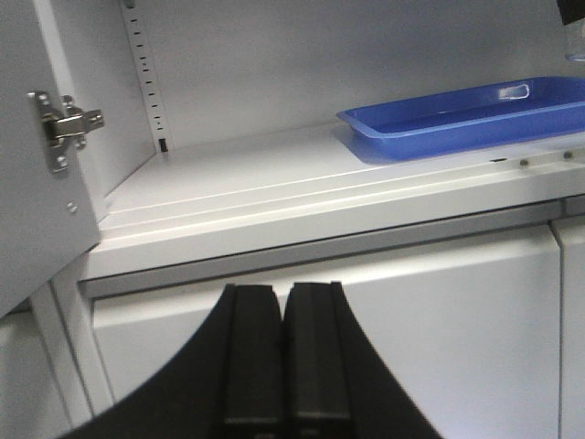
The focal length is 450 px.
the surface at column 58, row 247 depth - 33 cm
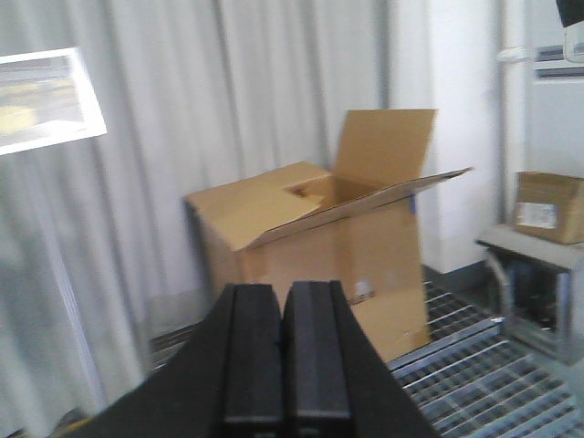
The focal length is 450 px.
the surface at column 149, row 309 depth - 162 cm
